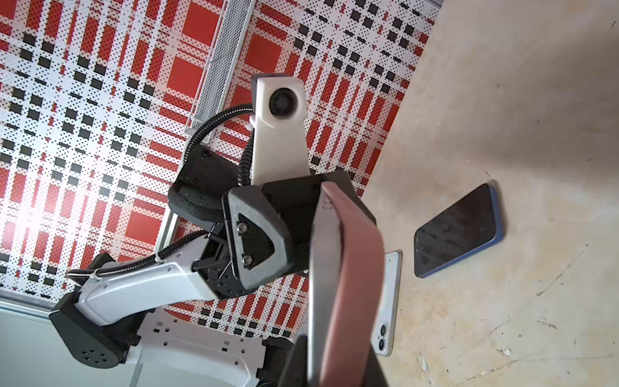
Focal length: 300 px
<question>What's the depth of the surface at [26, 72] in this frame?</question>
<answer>26.0 in</answer>
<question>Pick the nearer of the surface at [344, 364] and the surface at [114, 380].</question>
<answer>the surface at [344, 364]</answer>
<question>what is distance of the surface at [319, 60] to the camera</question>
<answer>27.8 in</answer>
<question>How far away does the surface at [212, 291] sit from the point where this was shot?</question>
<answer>13.8 in</answer>
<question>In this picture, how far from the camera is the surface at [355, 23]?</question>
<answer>27.2 in</answer>
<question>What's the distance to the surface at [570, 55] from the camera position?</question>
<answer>11.2 in</answer>
